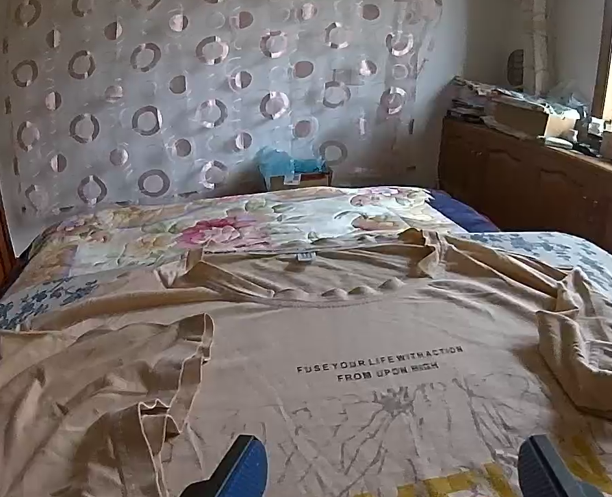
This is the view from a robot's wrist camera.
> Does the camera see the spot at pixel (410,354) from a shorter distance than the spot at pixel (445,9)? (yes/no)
yes
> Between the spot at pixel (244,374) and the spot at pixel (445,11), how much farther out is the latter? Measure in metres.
around 1.75m
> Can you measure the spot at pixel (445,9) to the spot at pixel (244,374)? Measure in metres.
around 2.37m
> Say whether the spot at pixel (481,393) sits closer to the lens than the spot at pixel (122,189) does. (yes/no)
yes
